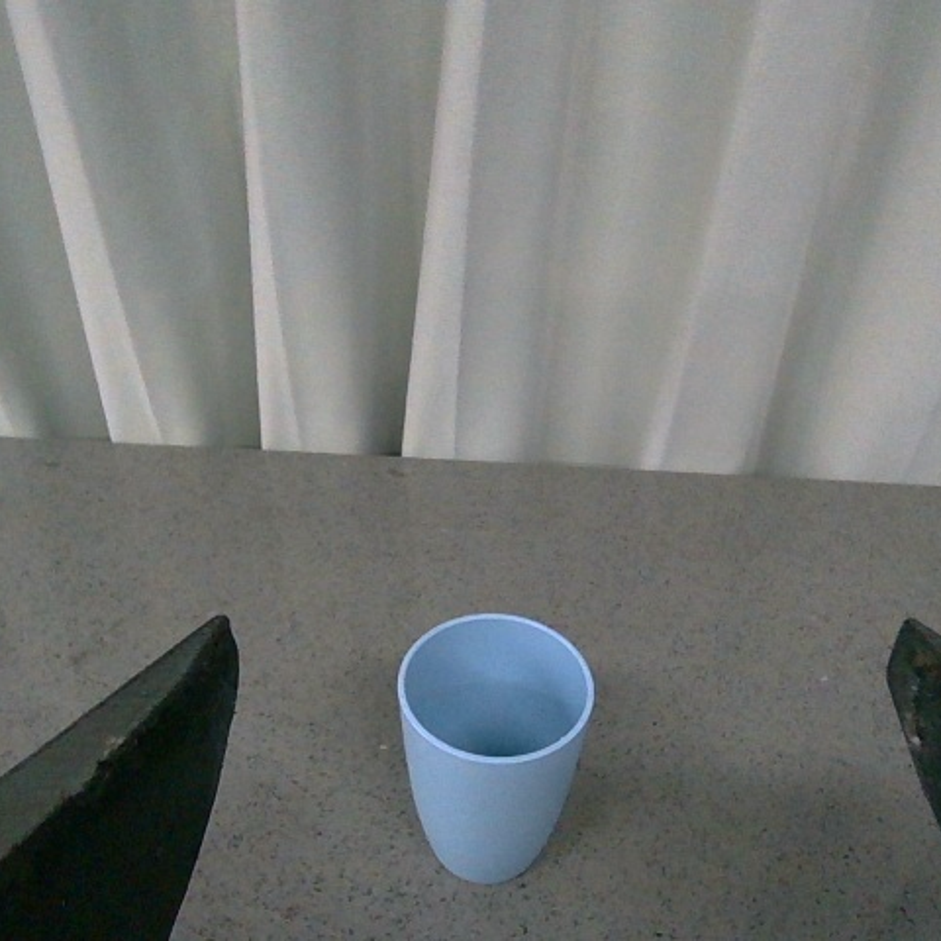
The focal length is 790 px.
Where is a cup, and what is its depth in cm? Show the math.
Location: (495, 691)
Opposite edges: (495, 614), (495, 881)
Span in pixels = 881 − 614 = 267 px
True span ≈ 11.5 cm
Distance = focal length × true span / span in pixels = 790 × 11.5 / 267 = 34.0 cm
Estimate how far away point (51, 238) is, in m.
0.598
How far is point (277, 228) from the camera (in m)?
0.548
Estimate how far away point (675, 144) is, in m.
0.537
